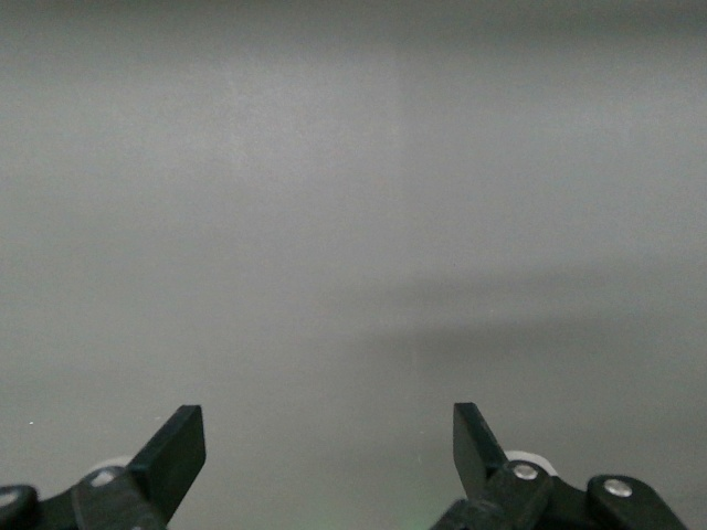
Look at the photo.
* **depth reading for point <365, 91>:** 53 cm
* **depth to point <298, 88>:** 53 cm
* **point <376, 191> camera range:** 56 cm
